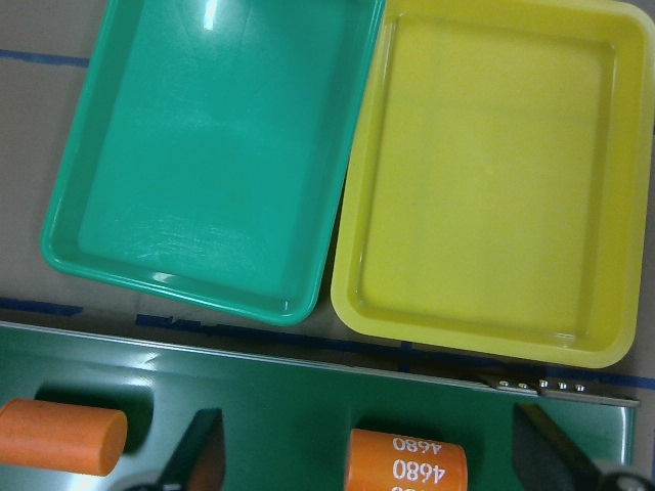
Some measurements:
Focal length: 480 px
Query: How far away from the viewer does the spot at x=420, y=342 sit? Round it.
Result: around 16 inches
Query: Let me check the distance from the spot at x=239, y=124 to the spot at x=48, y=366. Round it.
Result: around 10 inches
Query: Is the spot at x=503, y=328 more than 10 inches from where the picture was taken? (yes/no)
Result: yes
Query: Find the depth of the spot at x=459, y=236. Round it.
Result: around 17 inches
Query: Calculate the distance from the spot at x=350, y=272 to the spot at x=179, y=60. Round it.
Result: around 10 inches
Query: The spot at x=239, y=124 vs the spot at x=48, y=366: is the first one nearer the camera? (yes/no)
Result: no
